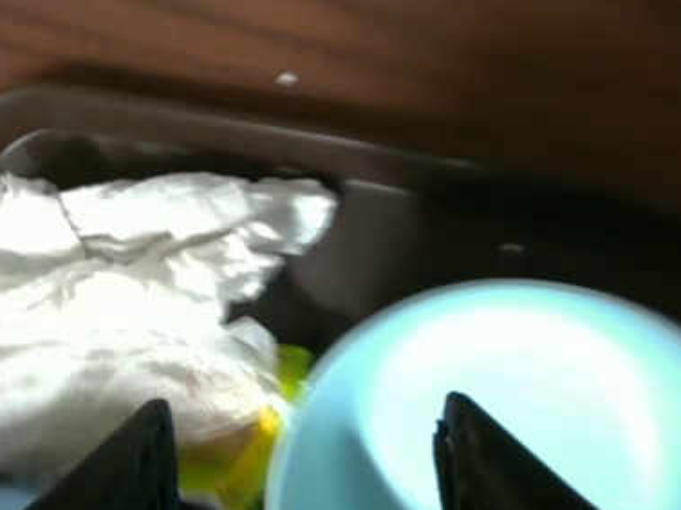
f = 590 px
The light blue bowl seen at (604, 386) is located 92 millimeters from the end effector's fingertips.
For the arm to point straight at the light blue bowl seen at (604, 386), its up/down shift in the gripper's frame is 24 millimeters down.
